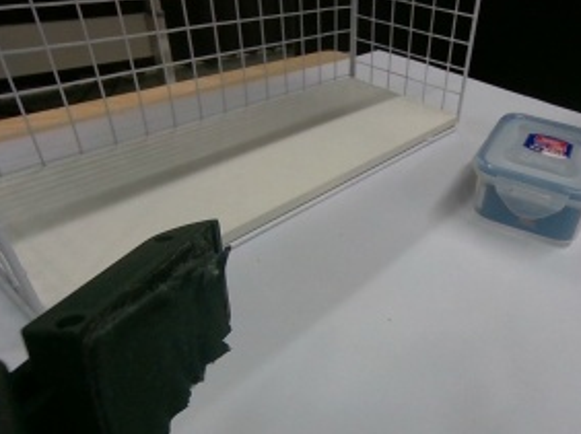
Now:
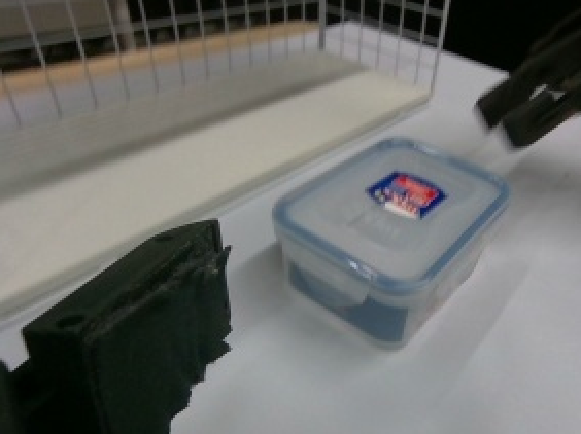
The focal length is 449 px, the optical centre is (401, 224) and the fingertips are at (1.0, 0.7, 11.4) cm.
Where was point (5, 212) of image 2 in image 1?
[69, 231]
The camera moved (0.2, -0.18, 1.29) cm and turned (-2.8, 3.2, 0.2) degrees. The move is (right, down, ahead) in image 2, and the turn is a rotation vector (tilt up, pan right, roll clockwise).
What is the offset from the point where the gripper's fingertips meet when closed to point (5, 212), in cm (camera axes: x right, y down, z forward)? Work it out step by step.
In image 1: (69, 231)
Lens distortion: small
Corrected for the turn = (69, 231) rotated by (2.8, -3.2, -0.2) degrees = (28, 210)
Disparity in x = 28 - 5 = 23 px
Pixels from centre = 28 - 401 = -373 px
Depth = (focal length * move right - pixels from centre * move ahead) / disparity = (449 * 0.2 - (-373) * 1.29) / 23 = (89.8 - (-481.17)) / 23 = 570.97 / 23 = 24.8 cm
Right of the camera: about -22.2 cm
Down from the camera: about -0.7 cm
Offset = (right, down, depth) - fingertips = (-22.2, -0.7, 24.8) - (1.0, 0.7, 11.4) = (-23.2, -1.4, 13.4) cm
If I closed now, would that point be between the fingertips? no
